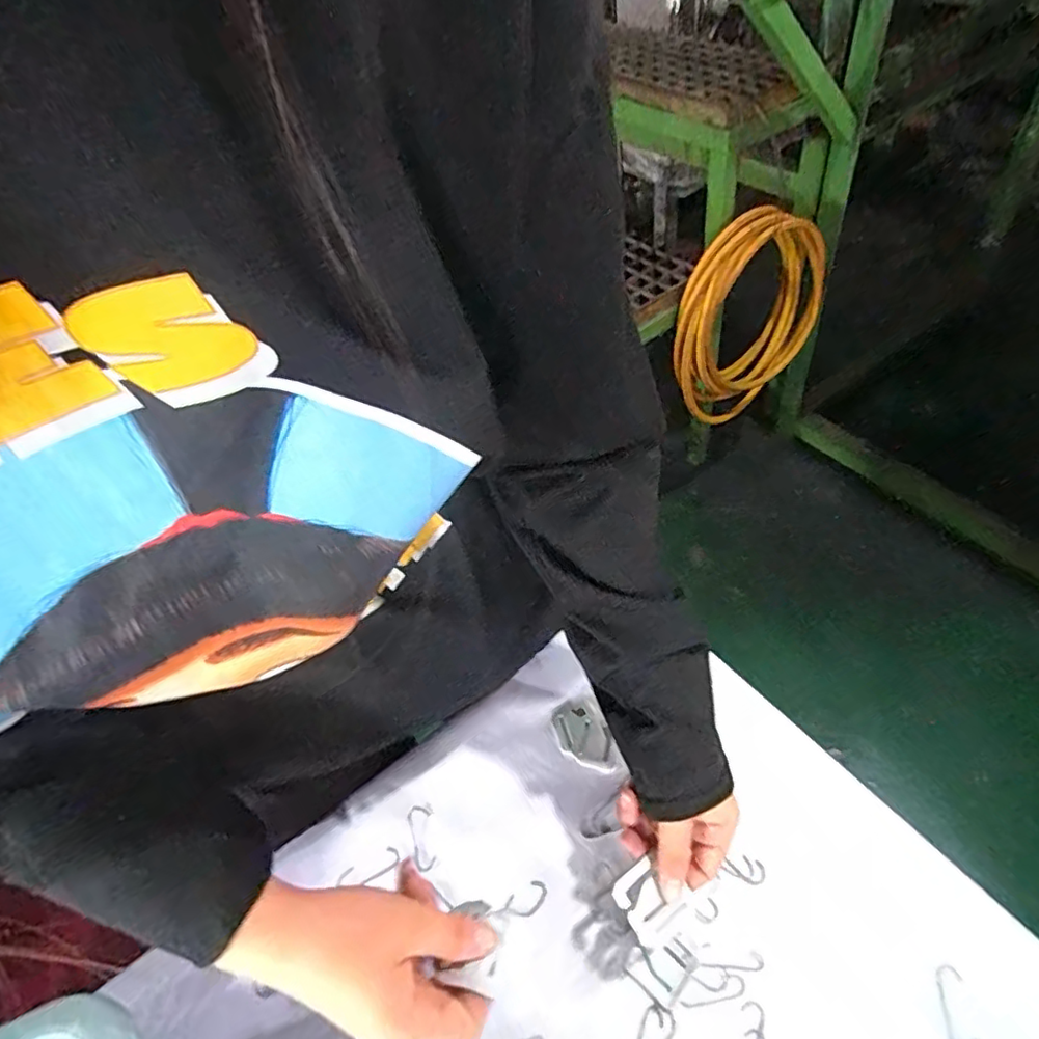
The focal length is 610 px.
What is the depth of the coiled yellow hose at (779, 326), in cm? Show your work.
Opposite edges: (796, 214), (694, 419)
Actual size: about 42.7 cm
Size in pixels = sqrt((796 - 694)^2 + (419 - 214)^2) = 229 px
Depth = focal length * actual size / size in pixels = 610 * 42.7 / 229 = 113.7 cm
